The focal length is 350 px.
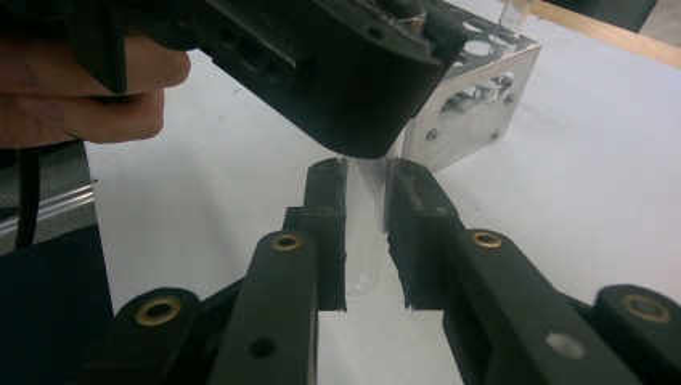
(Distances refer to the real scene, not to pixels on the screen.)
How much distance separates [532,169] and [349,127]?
22.3 cm

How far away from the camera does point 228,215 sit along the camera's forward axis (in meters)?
0.225

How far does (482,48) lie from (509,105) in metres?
0.052

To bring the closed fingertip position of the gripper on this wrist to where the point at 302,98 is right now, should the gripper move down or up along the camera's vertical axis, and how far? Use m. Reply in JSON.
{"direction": "up", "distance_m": 0.025}

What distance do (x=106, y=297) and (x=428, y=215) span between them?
0.232m

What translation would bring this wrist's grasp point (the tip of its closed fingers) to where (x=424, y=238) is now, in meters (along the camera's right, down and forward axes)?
(0.010, 0.004, -0.036)

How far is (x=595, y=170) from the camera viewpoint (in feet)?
0.798

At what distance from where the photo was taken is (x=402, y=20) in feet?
0.227

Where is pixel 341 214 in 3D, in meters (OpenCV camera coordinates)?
(0.000, 0.005, 0.076)

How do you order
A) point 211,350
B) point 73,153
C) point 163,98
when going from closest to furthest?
point 211,350
point 163,98
point 73,153

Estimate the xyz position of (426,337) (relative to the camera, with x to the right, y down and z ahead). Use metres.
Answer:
(0.042, 0.071, 0.170)

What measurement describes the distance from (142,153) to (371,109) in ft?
0.849

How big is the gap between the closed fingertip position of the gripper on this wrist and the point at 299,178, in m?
0.139

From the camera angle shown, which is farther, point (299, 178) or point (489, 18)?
point (489, 18)

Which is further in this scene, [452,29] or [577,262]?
[577,262]

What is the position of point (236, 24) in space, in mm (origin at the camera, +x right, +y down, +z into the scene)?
(-18, -30, 62)

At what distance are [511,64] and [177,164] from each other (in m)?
0.238

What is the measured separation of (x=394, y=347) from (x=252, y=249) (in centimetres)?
9.7

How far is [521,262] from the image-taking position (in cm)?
6.7

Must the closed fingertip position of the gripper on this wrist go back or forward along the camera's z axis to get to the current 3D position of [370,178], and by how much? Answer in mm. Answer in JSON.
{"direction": "back", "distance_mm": 27}

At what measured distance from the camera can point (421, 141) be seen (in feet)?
0.698

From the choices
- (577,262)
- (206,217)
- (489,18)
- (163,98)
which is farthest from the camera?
(489,18)

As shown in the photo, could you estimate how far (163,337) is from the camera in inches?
2.04

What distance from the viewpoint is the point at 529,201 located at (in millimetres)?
227

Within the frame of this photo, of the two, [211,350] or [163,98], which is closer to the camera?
[211,350]

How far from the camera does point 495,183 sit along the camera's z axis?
0.237 m

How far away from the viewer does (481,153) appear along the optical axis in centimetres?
25.9
